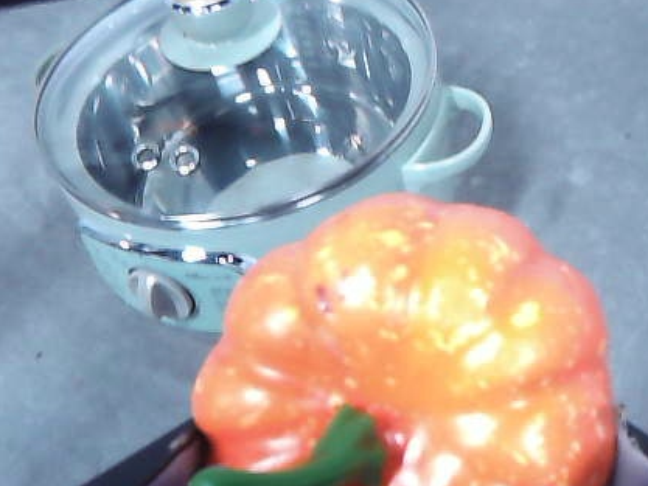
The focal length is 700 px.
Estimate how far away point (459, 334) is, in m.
0.117
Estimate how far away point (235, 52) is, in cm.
39.1
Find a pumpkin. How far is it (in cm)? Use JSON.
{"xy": [412, 409], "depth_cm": 12.3}
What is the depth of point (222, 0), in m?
0.371
